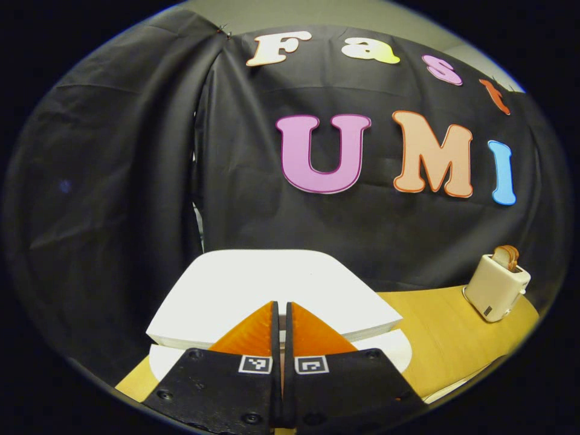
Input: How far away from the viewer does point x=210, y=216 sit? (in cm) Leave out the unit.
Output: 62.5
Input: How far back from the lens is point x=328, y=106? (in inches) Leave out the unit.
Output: 20.3
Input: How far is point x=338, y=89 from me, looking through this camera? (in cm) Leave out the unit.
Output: 49.1
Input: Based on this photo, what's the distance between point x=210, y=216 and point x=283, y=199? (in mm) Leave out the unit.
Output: 259
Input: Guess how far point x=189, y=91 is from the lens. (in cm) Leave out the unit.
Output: 47.0
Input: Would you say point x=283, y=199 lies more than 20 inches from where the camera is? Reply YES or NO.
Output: YES.
